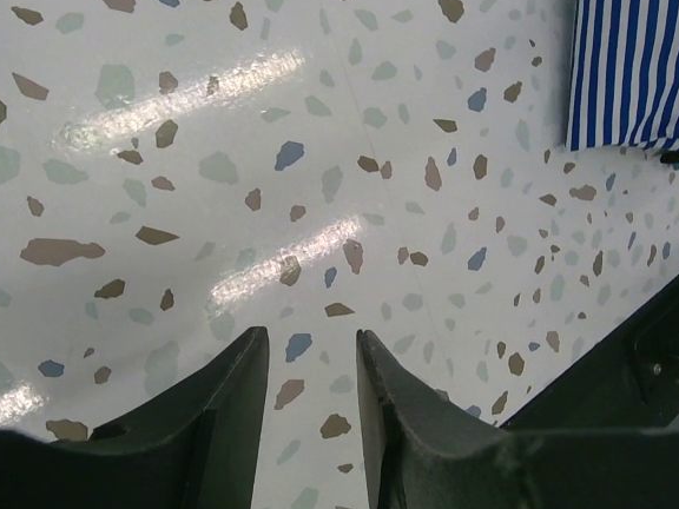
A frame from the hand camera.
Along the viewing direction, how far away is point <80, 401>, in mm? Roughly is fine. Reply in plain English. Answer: The estimated depth of point <80, 401> from the camera is 205 millimeters.
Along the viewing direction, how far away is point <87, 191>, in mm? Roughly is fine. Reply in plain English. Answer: The estimated depth of point <87, 191> from the camera is 199 millimeters.
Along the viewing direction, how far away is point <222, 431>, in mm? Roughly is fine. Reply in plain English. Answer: The estimated depth of point <222, 431> from the camera is 82 millimeters.
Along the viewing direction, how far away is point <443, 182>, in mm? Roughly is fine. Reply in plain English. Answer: The estimated depth of point <443, 182> from the camera is 288 millimeters.
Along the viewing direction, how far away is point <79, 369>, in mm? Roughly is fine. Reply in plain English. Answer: The estimated depth of point <79, 369> from the camera is 204 millimeters.
